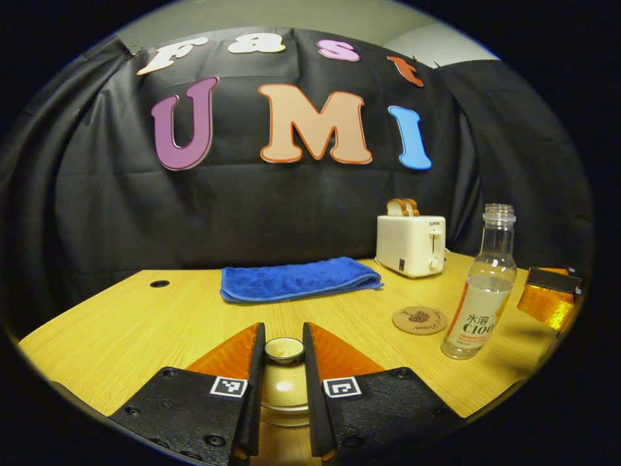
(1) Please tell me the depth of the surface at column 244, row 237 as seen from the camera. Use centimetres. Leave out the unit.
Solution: 58.5
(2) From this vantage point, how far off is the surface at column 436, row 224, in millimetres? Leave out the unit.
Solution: 421
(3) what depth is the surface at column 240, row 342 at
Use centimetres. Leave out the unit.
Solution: 9.9
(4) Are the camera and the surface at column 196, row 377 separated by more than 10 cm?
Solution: no
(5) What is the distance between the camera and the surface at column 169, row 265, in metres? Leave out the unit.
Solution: 0.544
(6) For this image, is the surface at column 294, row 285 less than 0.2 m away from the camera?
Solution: no
